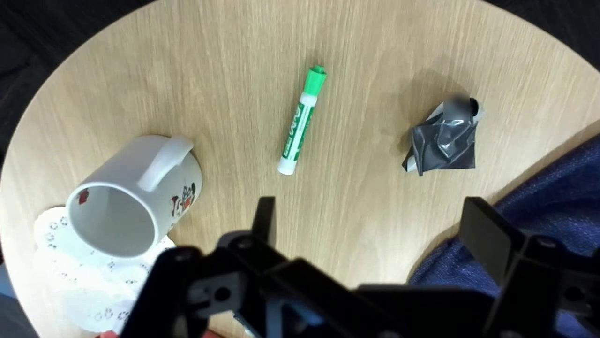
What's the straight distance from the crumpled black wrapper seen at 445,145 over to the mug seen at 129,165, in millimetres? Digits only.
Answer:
294
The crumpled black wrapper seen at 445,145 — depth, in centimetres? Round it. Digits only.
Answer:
33
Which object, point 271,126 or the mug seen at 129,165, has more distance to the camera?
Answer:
point 271,126
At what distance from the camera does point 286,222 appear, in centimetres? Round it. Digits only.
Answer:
43
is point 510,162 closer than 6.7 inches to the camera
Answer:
no
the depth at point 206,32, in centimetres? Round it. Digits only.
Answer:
33
